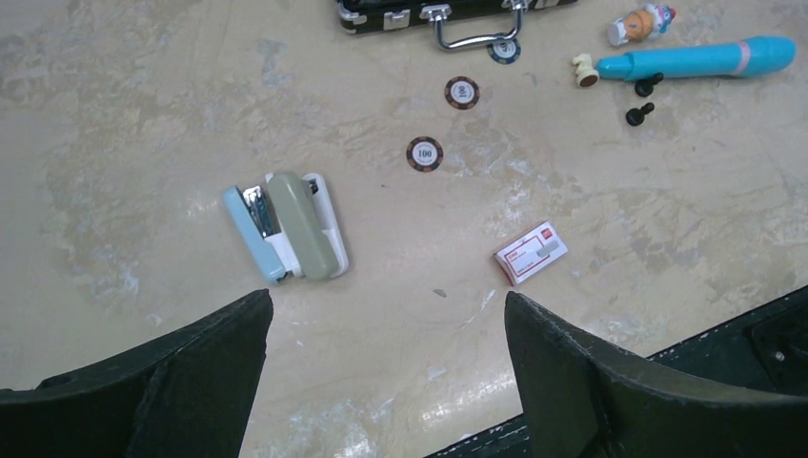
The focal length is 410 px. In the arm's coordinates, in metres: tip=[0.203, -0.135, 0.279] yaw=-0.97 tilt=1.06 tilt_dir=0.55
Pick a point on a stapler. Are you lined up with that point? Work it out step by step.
Stapler: pixel (281, 214)
Spot straight below the gripper: (375, 313)
Offset right in the picture ~ -0.089 m
Offset up in the picture ~ 0.089 m
Picture right, in the arm's axes = (cos(yaw), sin(yaw)) = (cos(-0.97), sin(-0.97)) = (0.565, -0.825)
Picture up, in the arm's axes = (-sin(yaw), cos(yaw)) = (0.825, 0.565)
Move = offset right * picture right + offset up * picture up = -0.089 * (0.565, -0.825) + 0.089 * (0.825, 0.565) = (0.023, 0.124) m
Target = tip + move = (0.203, -0.135) + (0.023, 0.124) = (0.226, -0.011) m
Distance to move = sqrt(0.023**2 + 0.124**2) = 0.126 m
Lined up (within 0.02 m)? 0.126 >= 0.02, so no
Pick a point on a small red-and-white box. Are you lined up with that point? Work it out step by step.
Small red-and-white box: pixel (536, 248)
Spot straight below the gripper: (375, 313)
Offset right in the picture ~ 0.166 m
Offset up in the picture ~ 0.067 m
Picture right, in the arm's axes = (cos(yaw), sin(yaw)) = (cos(-0.97), sin(-0.97)) = (0.565, -0.825)
Picture up, in the arm's axes = (-sin(yaw), cos(yaw)) = (0.825, 0.565)
Move = offset right * picture right + offset up * picture up = 0.166 * (0.565, -0.825) + 0.067 * (0.825, 0.565) = (0.149, -0.099) m
Target = tip + move = (0.203, -0.135) + (0.149, -0.099) = (0.352, -0.234) m
Distance to move = sqrt(0.149**2 + (-0.099)**2) = 0.179 m
Lined up (within 0.02 m)? 0.179 >= 0.02, so no
